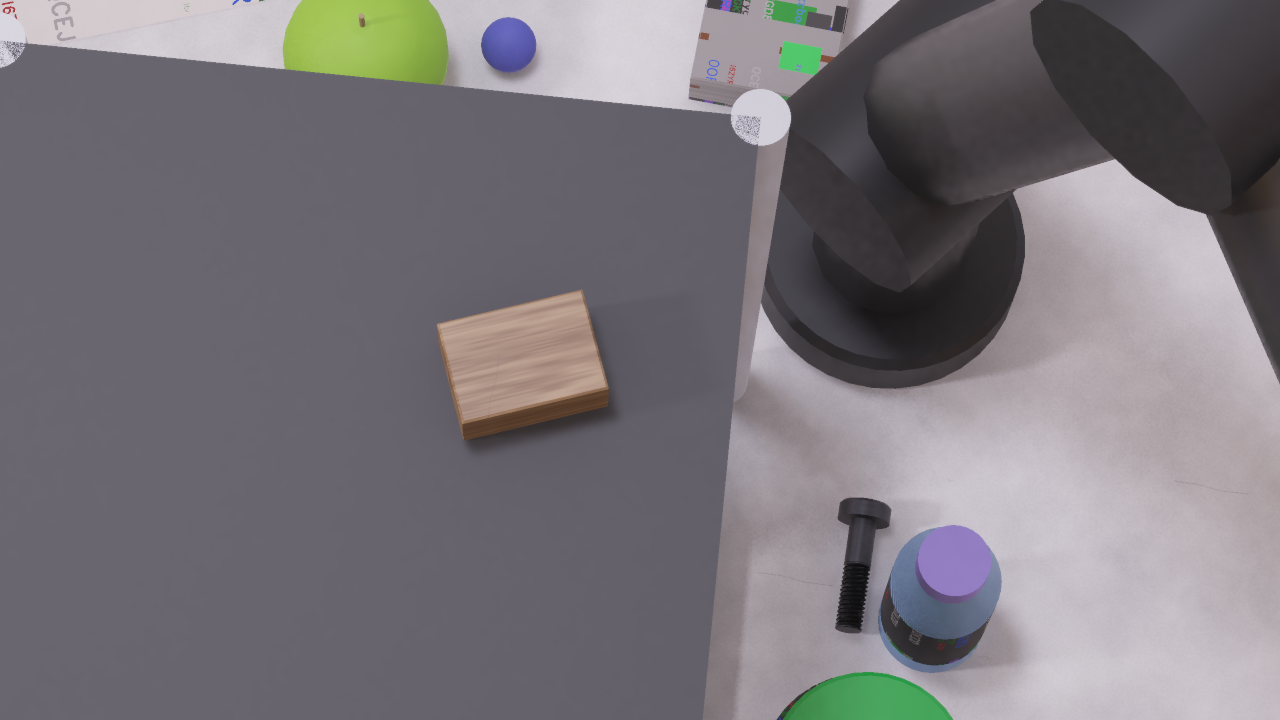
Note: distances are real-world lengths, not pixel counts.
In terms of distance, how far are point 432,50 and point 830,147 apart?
0.25 meters

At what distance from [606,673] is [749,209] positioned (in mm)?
178

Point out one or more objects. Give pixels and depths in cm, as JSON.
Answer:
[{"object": "bolt", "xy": [858, 557], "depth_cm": 171.0}, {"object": "block", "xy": [523, 365], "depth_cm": 138.2}]

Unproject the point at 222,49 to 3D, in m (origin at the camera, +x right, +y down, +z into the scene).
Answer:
(-0.189, -0.141, 1.792)

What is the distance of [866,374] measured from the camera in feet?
5.68

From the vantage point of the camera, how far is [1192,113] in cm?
123.3

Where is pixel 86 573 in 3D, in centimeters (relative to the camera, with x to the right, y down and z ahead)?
(-19.3, 7.4, 138.0)

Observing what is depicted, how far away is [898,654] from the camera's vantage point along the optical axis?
1.71 meters

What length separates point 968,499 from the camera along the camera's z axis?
173.7cm

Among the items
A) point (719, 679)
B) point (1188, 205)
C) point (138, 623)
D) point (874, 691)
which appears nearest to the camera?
point (1188, 205)

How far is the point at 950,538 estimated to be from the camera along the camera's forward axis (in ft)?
5.32

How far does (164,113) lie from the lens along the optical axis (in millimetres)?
1431

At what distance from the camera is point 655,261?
4.652 ft

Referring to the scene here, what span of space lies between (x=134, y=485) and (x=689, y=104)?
474 mm

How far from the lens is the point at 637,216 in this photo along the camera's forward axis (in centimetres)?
142.3

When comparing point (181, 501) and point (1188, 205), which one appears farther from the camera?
point (181, 501)

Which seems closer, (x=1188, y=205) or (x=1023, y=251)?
(x=1188, y=205)

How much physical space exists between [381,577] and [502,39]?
0.45 metres
